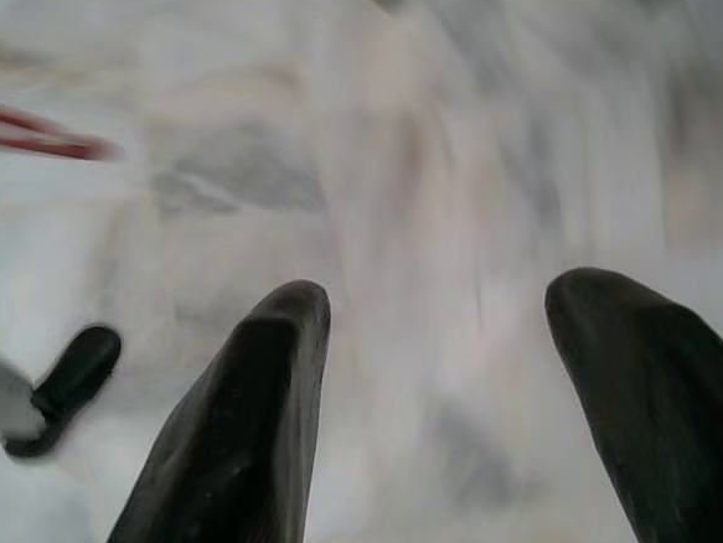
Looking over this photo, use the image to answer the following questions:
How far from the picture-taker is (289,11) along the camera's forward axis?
2.718ft

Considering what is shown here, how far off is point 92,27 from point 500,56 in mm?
682

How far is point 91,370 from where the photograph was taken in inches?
24.19

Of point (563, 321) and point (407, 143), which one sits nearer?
point (563, 321)

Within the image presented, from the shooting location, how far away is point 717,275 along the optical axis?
771 millimetres

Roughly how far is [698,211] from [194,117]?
81.4cm

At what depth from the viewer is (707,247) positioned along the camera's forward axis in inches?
30.58

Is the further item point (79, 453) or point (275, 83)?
point (275, 83)

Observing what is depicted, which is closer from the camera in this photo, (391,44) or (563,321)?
(563,321)

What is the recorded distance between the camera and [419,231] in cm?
75.6

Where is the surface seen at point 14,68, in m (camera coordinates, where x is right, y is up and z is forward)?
(-0.572, 0.334, 0.816)

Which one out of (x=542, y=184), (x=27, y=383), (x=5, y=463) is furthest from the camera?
(x=542, y=184)

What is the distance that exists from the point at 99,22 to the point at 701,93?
1010mm

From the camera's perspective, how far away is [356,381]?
695 mm

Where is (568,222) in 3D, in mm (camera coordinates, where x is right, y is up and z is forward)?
(322, 76, 774)

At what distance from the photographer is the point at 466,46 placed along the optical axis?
2.688 feet

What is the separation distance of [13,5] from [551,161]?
933mm

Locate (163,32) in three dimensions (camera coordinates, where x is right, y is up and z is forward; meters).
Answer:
(-0.330, 0.398, 0.824)

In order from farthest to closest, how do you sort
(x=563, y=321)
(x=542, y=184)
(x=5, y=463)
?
(x=542, y=184), (x=5, y=463), (x=563, y=321)

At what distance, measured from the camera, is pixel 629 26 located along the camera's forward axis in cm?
83.7

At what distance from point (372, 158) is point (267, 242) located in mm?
211

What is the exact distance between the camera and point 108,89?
31.69 inches

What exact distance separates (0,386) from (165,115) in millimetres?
493
